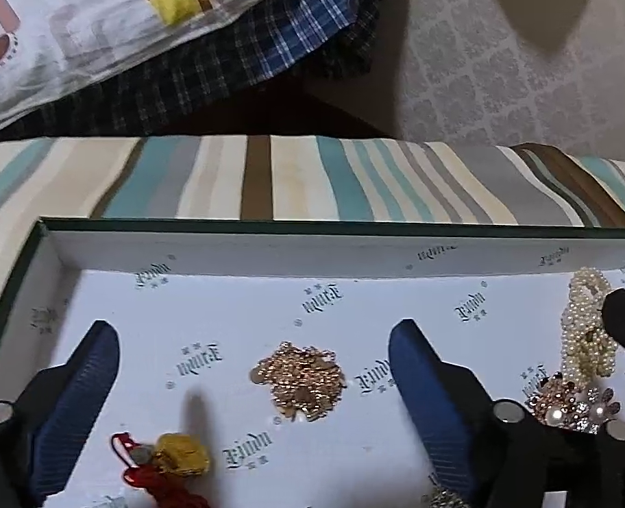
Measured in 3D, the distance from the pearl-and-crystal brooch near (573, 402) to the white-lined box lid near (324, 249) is 134 millimetres.
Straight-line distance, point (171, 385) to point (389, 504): 96 millimetres.
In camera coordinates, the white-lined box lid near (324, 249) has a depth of 178 millimetres.
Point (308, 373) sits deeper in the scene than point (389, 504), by 29 millimetres.
